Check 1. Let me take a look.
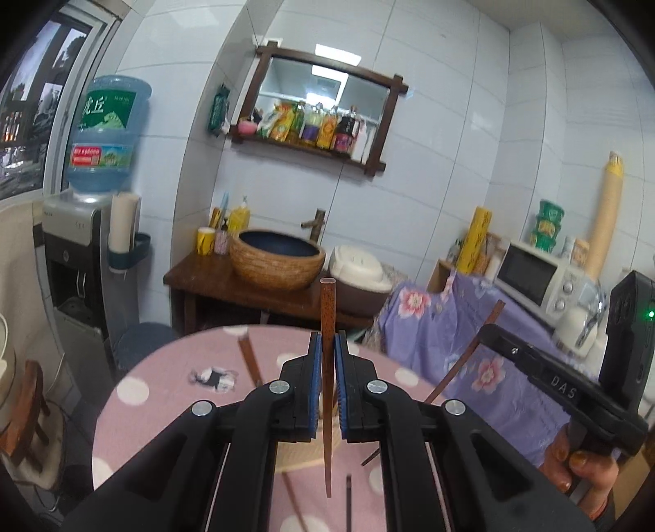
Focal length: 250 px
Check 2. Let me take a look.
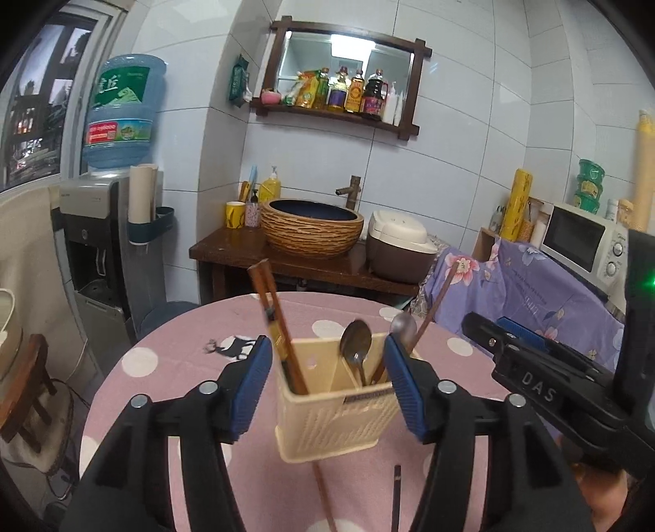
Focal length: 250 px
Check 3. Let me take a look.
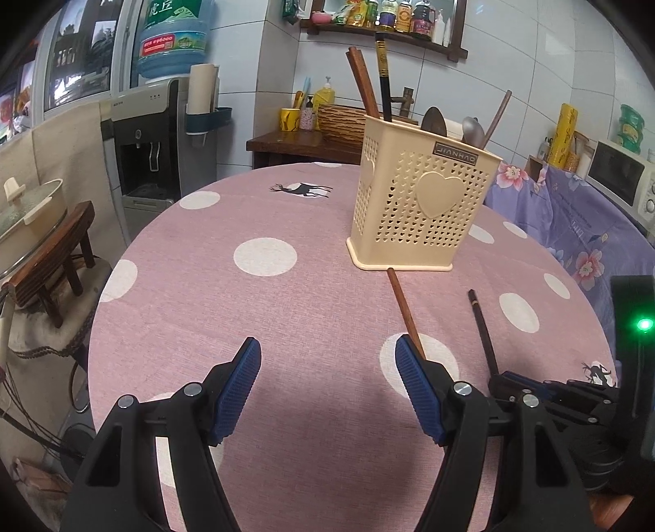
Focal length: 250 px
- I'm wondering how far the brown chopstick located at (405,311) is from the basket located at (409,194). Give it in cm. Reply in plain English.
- The basket located at (409,194) and the brown chopstick located at (405,311) are 10.8 centimetres apart.
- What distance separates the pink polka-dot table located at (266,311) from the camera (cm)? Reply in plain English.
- Along the camera's viewing axis, the pink polka-dot table located at (266,311) is 20.8 centimetres out.
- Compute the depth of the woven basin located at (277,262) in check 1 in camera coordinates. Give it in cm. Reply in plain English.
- The z-distance from the camera to the woven basin located at (277,262) in check 1 is 82.0 centimetres.
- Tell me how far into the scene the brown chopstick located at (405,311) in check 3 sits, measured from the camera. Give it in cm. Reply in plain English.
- Relative to the camera, the brown chopstick located at (405,311) in check 3 sits at a depth of 22.3 centimetres.
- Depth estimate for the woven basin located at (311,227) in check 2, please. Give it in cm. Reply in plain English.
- The distance between the camera and the woven basin located at (311,227) in check 2 comes out to 75.5 centimetres.
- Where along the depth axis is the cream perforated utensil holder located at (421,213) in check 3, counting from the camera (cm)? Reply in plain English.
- In camera coordinates, the cream perforated utensil holder located at (421,213) in check 3 has a depth of 23.1 centimetres.
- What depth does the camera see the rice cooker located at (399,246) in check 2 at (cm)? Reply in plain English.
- The distance between the camera and the rice cooker located at (399,246) in check 2 comes out to 71.3 centimetres.
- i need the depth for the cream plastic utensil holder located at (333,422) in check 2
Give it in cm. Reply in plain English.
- Along the camera's viewing axis, the cream plastic utensil holder located at (333,422) in check 2 is 20.5 centimetres out.
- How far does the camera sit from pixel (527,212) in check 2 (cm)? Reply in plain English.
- The camera sees pixel (527,212) in check 2 at a depth of 91.5 centimetres.
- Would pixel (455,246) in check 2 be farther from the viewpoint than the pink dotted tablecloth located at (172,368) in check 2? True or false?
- True.
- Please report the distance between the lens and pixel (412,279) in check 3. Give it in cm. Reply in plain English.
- Seen from the camera, pixel (412,279) in check 3 lies at a depth of 26.7 centimetres.
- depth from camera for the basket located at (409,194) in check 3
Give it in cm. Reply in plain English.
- Judging by eye, the basket located at (409,194) in check 3 is 21.4 centimetres from the camera.
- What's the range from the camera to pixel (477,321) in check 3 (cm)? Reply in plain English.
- The camera is separated from pixel (477,321) in check 3 by 22.6 centimetres.
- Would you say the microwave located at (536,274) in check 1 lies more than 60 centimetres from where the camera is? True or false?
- True.
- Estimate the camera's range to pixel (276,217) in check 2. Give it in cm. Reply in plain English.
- The z-distance from the camera to pixel (276,217) in check 2 is 77.3 centimetres.
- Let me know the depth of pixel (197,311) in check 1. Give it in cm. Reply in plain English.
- The depth of pixel (197,311) in check 1 is 85.5 centimetres.
